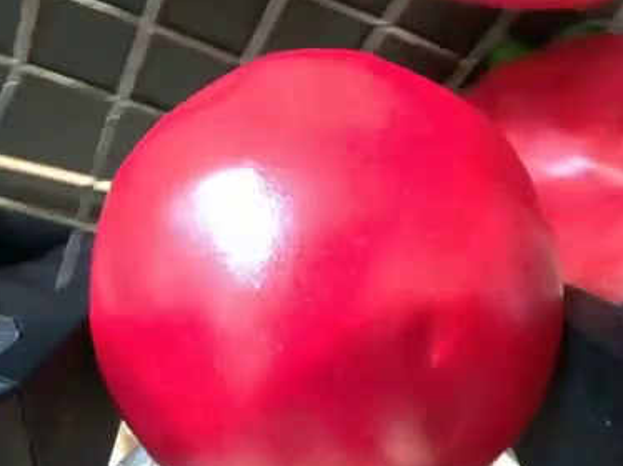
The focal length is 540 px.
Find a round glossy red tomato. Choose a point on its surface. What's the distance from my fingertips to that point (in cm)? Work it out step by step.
Where the fingertips would meet: pixel (316, 282), depth ≈ 10.9 cm
Round glossy red tomato: pixel (327, 293), depth ≈ 6.0 cm
Forward = object depth − fingertip depth = 6.0 − 10.9 = -4.9 cm
Right of the fingertips ≈ -0.4 cm
Down from the fingertips ≈ -0.7 cm
Total distance = √(forward² + right² + down²) = √((-4.9)² + (-0.4)² + (-0.7)²) = 5.0 cm
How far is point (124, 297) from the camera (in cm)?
6.8
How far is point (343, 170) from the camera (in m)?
0.062
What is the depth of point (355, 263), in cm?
6.0
